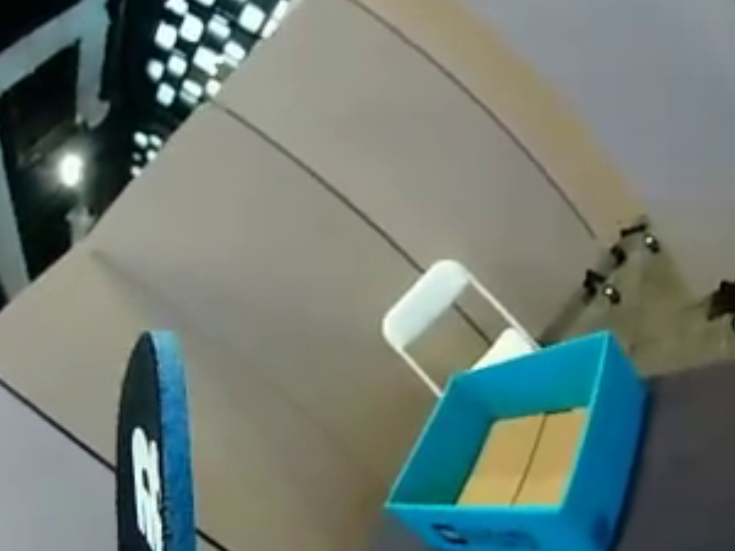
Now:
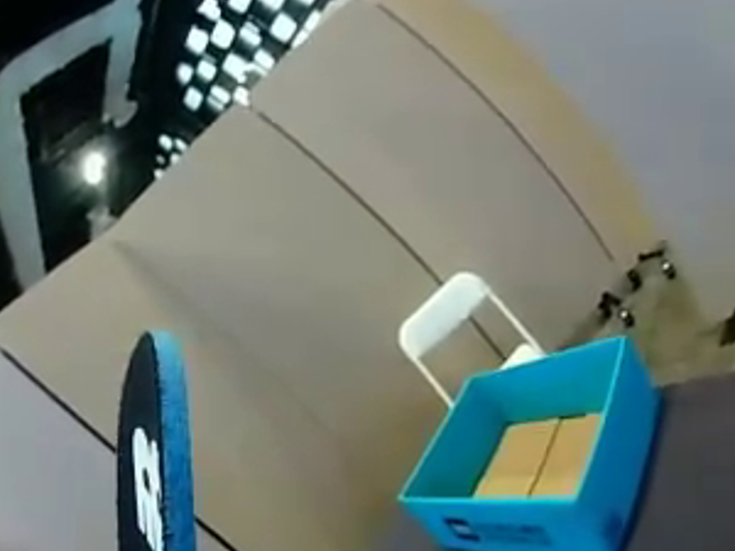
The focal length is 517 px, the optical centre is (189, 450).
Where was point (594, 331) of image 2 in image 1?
[579, 312]
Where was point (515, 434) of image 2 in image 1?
[501, 430]
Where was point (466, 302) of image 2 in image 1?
[449, 290]
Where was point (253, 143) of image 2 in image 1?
[223, 140]
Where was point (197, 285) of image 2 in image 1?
[177, 288]
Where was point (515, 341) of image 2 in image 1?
[500, 325]
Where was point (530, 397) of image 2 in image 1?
[515, 394]
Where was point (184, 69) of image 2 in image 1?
[155, 66]
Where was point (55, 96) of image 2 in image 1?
[28, 99]
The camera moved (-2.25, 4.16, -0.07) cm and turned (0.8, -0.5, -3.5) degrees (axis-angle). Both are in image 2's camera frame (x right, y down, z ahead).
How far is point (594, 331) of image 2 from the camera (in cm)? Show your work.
Same point in image 1: (579, 312)
Lens distortion: too large to triangulate
Estimated depth ~ 187.6 cm
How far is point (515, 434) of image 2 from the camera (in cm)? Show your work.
Same point in image 1: (501, 430)
Lens distortion: too large to triangulate
Estimated depth ~ 85.0 cm
